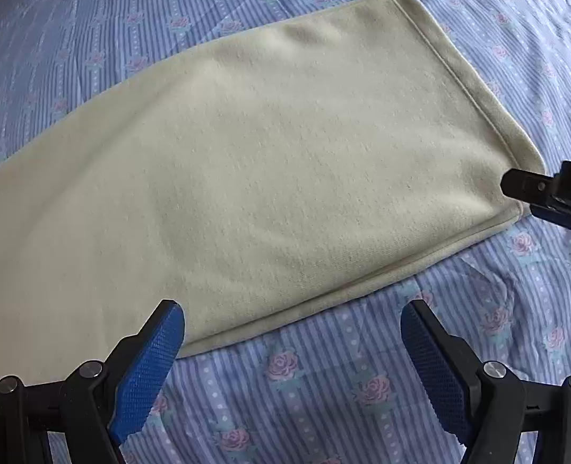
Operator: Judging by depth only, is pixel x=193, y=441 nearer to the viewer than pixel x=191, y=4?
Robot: yes
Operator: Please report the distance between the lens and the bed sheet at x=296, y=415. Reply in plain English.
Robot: Depth: 190 millimetres.
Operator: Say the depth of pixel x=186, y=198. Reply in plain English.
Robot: Pixel x=186, y=198 sits about 231 millimetres away.
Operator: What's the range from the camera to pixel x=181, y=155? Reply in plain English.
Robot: I'd estimate 240 millimetres.
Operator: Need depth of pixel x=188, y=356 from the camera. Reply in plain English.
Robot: About 204 millimetres from the camera.
